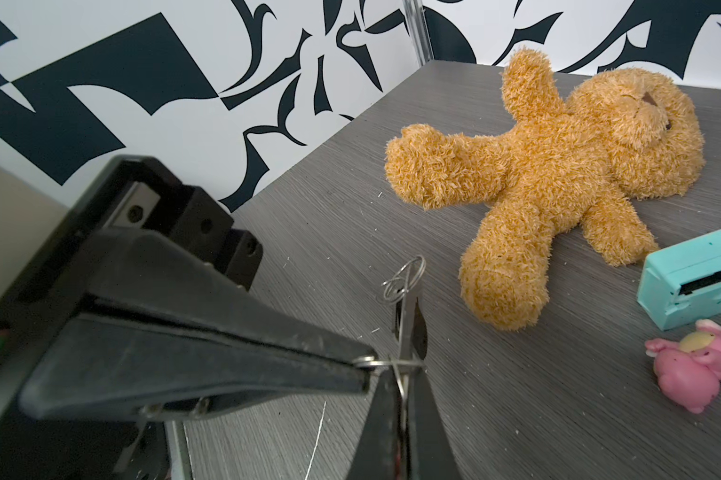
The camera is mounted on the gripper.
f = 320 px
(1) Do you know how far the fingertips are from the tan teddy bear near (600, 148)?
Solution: 307 mm
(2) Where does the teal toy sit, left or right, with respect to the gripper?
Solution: Right
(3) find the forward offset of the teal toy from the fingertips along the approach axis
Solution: 108 mm
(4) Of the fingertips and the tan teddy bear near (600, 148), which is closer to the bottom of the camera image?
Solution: The fingertips
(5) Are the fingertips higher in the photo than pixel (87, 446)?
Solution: Yes
